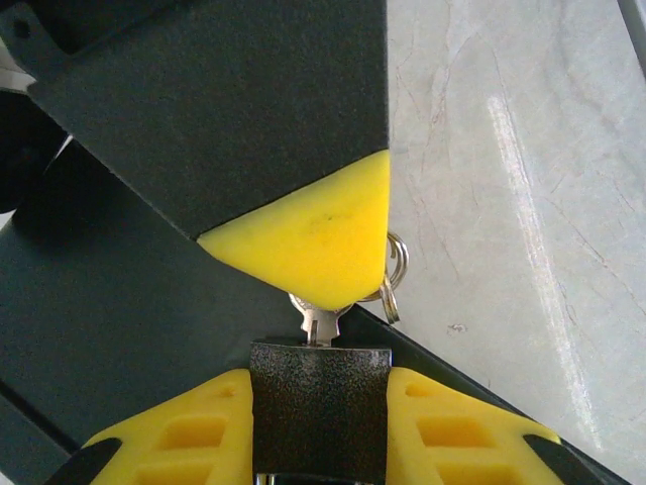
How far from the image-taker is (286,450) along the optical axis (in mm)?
82

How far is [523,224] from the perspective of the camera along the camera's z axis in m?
0.266

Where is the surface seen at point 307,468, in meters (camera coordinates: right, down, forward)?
(-0.002, 0.046, 0.081)

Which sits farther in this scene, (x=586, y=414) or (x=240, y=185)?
(x=586, y=414)

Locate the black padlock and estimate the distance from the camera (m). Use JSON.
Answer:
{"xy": [319, 429], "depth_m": 0.083}

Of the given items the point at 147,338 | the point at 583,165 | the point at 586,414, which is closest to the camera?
the point at 147,338

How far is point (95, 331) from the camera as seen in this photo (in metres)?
0.107

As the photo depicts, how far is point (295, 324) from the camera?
0.341 feet

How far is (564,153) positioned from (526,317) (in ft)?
0.382

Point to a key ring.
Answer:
(398, 265)

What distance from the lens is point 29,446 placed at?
0.099 metres

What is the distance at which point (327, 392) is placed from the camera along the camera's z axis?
0.277ft

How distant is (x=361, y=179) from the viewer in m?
0.064

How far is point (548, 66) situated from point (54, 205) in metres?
0.315

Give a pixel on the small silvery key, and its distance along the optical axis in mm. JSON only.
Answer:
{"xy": [321, 321], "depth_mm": 96}

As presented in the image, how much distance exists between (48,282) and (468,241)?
0.780 ft

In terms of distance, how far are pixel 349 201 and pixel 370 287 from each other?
27 millimetres

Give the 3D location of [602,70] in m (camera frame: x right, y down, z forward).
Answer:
(0.200, -0.122, 0.276)

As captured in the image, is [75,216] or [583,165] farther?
[583,165]

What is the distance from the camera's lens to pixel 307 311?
3.80 inches
